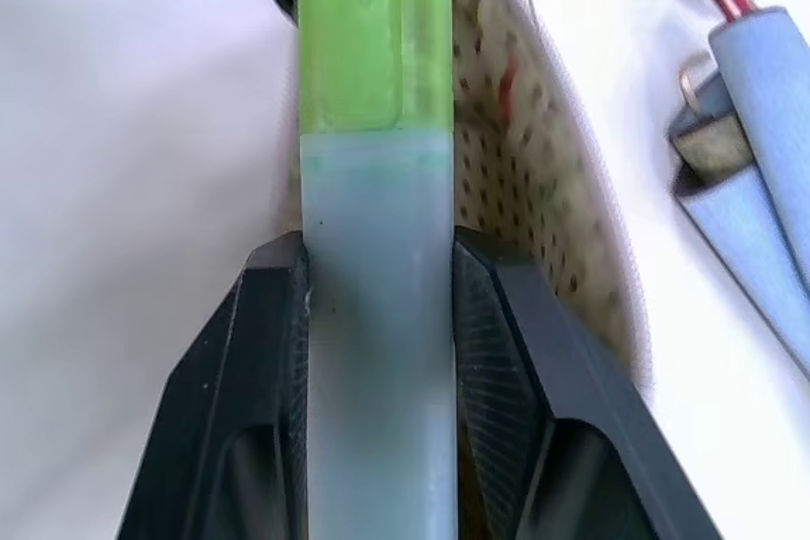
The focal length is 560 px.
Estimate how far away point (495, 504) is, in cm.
6.9
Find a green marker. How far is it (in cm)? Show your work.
Location: (376, 31)
Edges: (304, 228), (452, 226)
Span in the image = sqrt((452 - 304)^2 + (228 - 226)^2) = 148 px
Real span ≈ 2.4 cm
Depth = focal length * real span / span in the image = 560 * 2.4 / 148 = 9.1 cm
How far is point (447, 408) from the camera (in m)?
0.09
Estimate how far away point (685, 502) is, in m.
0.05
